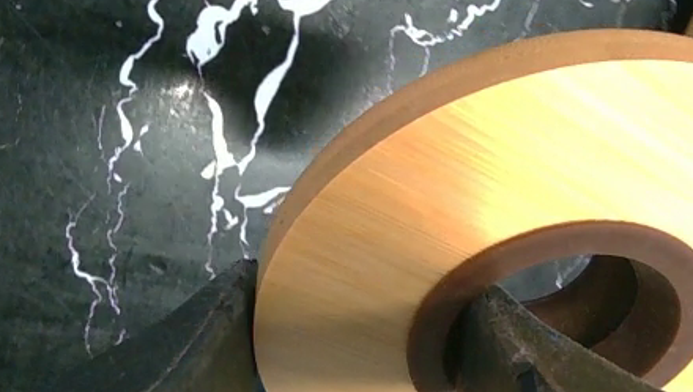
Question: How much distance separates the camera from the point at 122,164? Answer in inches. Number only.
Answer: 9.5

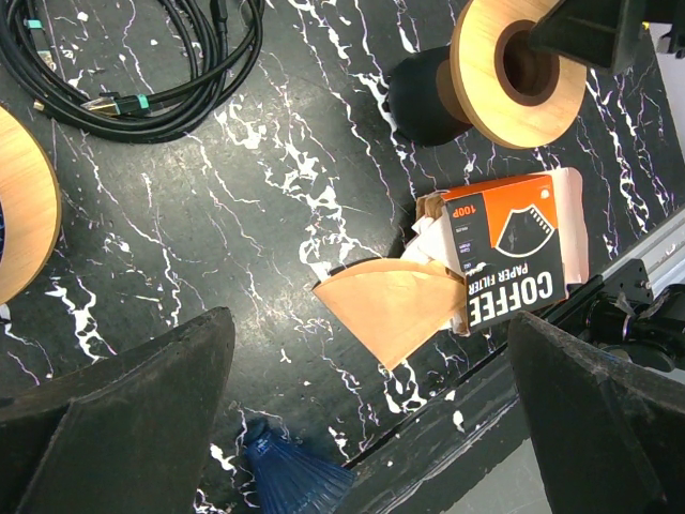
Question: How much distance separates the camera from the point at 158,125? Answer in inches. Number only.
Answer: 14.2

